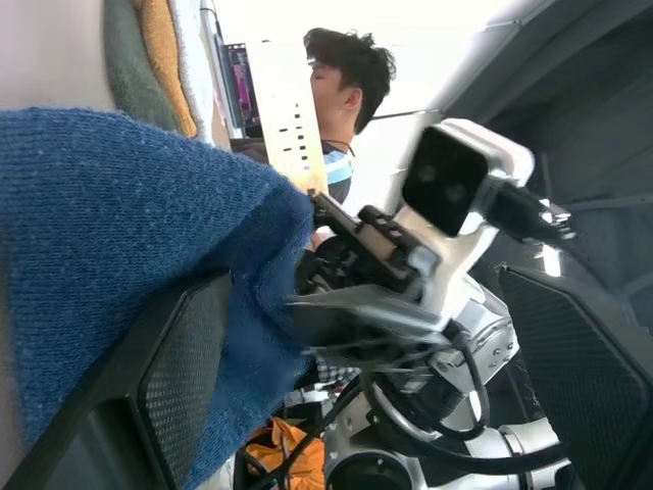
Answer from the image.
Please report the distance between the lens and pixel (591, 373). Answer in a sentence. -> As far as I can tell, pixel (591, 373) is 6.7 cm from the camera.
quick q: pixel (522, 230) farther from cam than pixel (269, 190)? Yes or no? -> Yes
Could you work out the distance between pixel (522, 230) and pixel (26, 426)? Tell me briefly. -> From pixel (522, 230) to pixel (26, 426) it is 16.7 cm.
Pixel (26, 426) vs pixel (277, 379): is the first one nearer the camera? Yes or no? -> Yes
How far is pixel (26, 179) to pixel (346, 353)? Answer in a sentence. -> Pixel (346, 353) lies at a distance from pixel (26, 179) of about 11.2 cm.
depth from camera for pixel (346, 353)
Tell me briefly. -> Along the camera's viewing axis, pixel (346, 353) is 14.6 cm out.
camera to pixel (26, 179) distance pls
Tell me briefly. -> The camera is separated from pixel (26, 179) by 6.1 cm.
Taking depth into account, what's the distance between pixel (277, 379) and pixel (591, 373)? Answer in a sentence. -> Pixel (591, 373) lies at a distance from pixel (277, 379) of about 9.0 cm.
